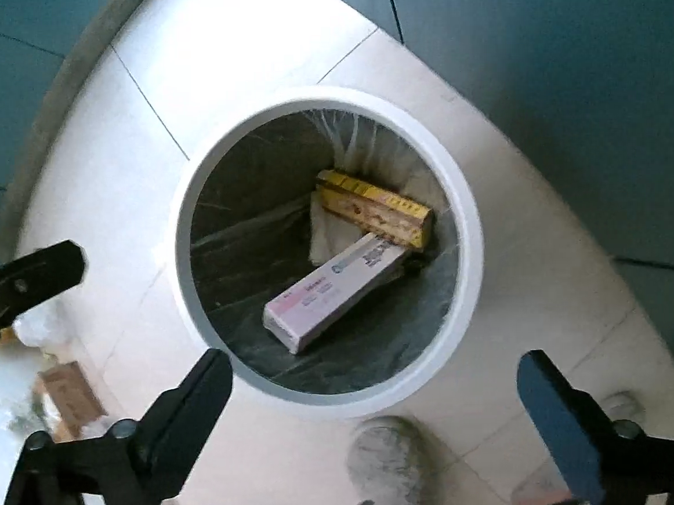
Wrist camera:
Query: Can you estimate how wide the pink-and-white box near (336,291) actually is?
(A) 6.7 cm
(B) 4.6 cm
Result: B
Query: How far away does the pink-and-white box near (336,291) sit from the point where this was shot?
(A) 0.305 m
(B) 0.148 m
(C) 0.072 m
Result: A
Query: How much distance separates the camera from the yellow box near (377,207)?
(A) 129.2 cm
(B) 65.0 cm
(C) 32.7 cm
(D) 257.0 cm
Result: C
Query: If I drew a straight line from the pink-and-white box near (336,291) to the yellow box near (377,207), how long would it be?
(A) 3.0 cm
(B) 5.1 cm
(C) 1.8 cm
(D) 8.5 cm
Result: D
